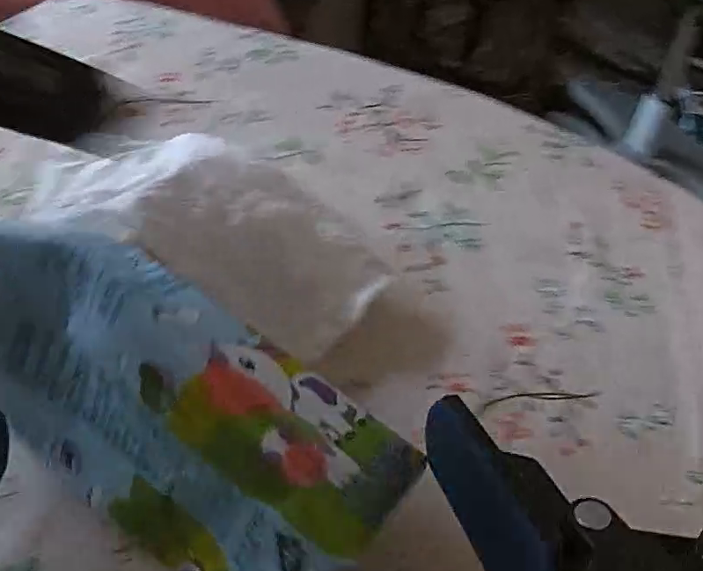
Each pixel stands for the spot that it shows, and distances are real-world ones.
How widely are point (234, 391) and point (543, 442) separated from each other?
0.349 ft

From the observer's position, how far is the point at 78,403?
11.1 cm

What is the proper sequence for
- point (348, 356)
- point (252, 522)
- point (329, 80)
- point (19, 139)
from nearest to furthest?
point (252, 522)
point (348, 356)
point (19, 139)
point (329, 80)

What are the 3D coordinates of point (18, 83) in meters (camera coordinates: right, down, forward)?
(-0.062, -0.039, 0.083)

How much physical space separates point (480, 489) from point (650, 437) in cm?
10.7

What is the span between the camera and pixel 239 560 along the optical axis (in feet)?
0.320

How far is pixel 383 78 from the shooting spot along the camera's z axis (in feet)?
0.911

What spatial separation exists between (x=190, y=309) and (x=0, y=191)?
15.3cm

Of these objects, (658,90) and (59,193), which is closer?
(59,193)

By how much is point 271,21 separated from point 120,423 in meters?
0.549

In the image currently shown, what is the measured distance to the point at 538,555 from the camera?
2.89 inches

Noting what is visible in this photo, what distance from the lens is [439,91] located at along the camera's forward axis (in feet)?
0.911

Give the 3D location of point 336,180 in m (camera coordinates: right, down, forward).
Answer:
(-0.006, -0.043, 0.222)

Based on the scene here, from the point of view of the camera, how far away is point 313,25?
95.3cm

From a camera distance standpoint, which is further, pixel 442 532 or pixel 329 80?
pixel 329 80

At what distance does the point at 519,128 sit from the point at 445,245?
0.103 metres

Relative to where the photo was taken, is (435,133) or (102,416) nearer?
(102,416)

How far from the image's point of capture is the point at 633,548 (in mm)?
69

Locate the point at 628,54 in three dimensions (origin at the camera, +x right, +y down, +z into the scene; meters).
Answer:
(0.645, -0.480, 1.011)

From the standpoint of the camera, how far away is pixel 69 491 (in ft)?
0.415

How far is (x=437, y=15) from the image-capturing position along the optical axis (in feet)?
3.555

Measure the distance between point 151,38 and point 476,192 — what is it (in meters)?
0.207

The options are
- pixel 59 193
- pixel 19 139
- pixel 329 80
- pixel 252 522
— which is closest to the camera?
pixel 252 522
